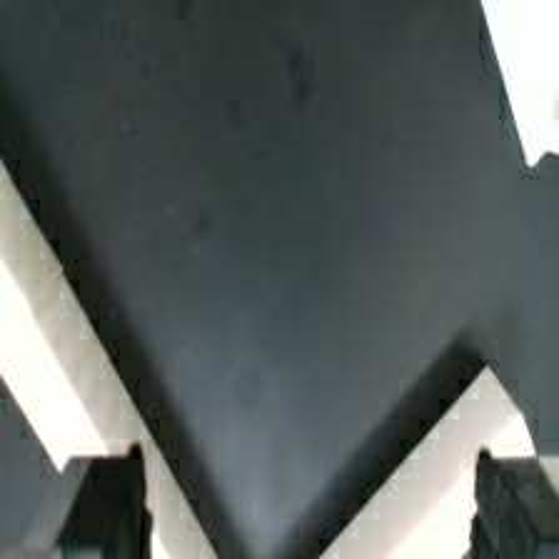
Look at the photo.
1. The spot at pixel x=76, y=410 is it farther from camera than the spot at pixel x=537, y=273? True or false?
false
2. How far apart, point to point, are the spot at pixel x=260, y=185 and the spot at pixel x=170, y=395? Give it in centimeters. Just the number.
7.6
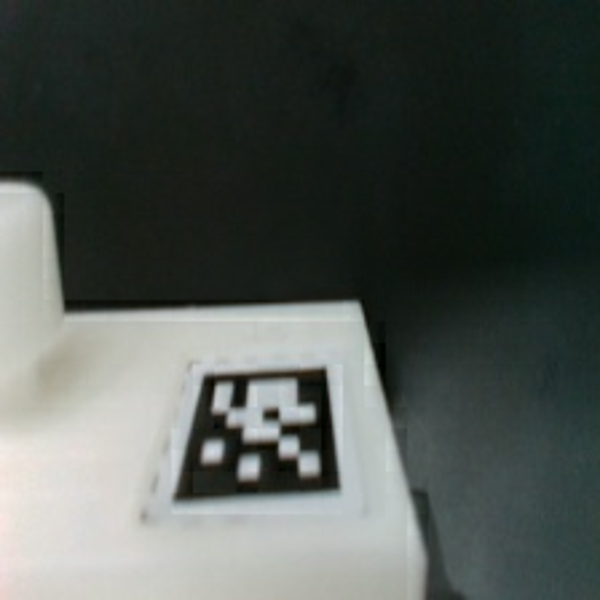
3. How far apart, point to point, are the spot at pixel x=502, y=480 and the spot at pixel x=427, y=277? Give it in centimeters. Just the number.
3.3
